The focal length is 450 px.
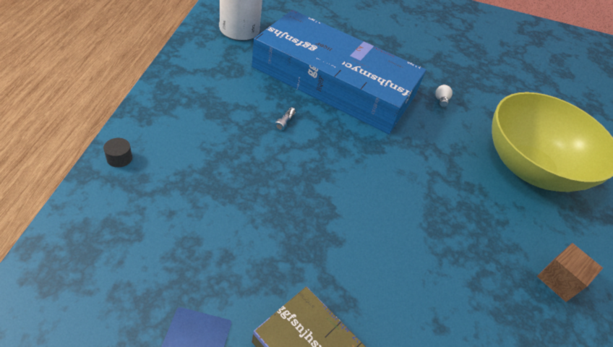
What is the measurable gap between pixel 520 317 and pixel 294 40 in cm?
46.7

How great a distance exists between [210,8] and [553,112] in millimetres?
580

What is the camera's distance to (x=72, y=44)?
1923 mm

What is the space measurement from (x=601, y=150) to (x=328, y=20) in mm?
484

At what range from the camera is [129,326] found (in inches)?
16.20

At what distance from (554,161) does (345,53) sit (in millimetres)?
342

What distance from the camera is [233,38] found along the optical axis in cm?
72.3

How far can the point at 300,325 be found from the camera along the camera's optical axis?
0.407 m

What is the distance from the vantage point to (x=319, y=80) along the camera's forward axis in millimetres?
639

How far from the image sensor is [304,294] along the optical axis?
0.428m

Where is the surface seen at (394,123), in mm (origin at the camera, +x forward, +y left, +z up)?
(626, -123, 70)

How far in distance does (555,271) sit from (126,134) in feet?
1.740

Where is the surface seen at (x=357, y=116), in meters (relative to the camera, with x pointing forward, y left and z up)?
(0.646, -0.074, 0.082)

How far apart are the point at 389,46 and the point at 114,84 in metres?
1.376

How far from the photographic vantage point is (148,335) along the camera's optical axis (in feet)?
1.342

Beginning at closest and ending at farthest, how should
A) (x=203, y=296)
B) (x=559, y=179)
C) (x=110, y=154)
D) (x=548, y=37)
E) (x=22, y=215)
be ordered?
(x=203, y=296), (x=110, y=154), (x=559, y=179), (x=548, y=37), (x=22, y=215)

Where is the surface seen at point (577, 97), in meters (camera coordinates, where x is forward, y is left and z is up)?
(0.778, -0.472, 0.133)

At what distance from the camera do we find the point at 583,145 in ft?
2.106

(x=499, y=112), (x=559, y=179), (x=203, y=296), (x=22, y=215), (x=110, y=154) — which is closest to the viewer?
(x=203, y=296)

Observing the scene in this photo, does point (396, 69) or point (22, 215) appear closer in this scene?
point (396, 69)

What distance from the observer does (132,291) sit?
433 millimetres

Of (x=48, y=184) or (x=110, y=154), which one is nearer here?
(x=110, y=154)

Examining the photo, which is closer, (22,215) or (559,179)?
(559,179)
